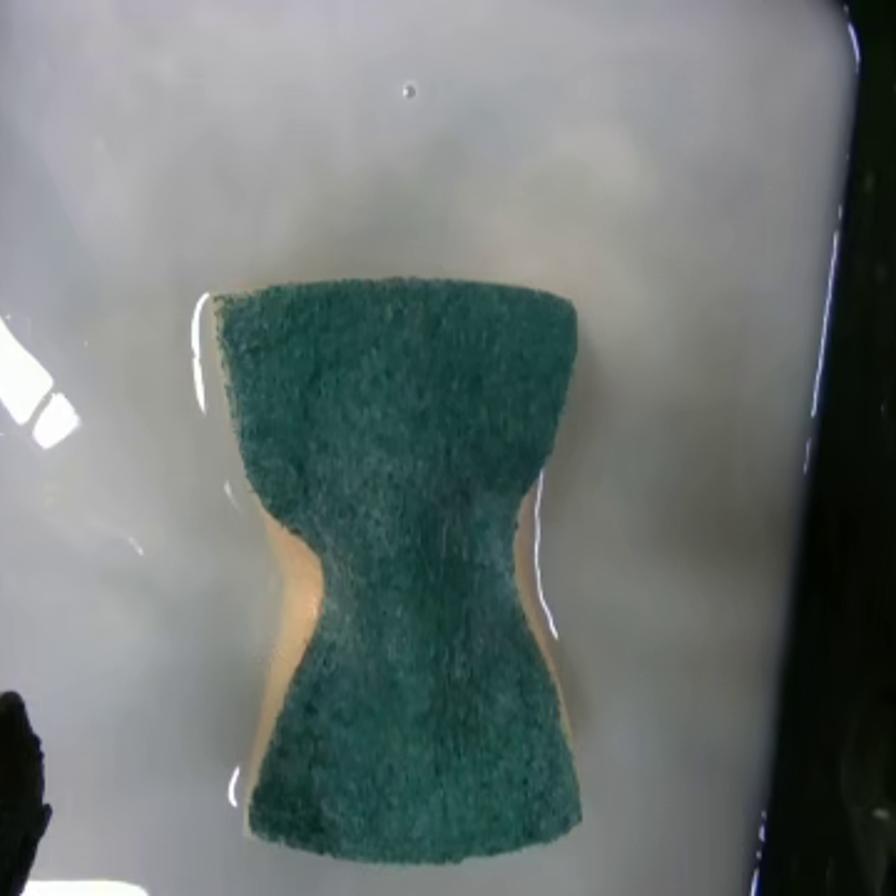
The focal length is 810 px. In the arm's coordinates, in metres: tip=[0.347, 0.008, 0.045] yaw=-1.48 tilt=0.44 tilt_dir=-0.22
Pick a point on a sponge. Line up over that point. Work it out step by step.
Sponge: at (396, 374)
Where the gripper would land: (411, 667)
Error right in the picture ≈ -0.003 m
Error up in the picture ≈ 0.044 m
Picture right, in the arm's axes = (cos(yaw), sin(yaw)) = (cos(-1.48), sin(-1.48)) = (0.091, -0.996)
Picture up, in the arm's axes = (-sin(yaw), cos(yaw)) = (0.996, 0.091)
Move = error right · picture right + error up · picture up = -0.003 · (0.091, -0.996) + 0.044 · (0.996, 0.091) = (0.044, 0.007) m
New position = tip + move = (0.347, 0.008) + (0.044, 0.007) = (0.391, 0.015) m
Length of the move = √(0.044² + 0.007²) = 0.045 m
Lined up before moving (within 0.02 m)? 0.045 ≥ 0.02, so no
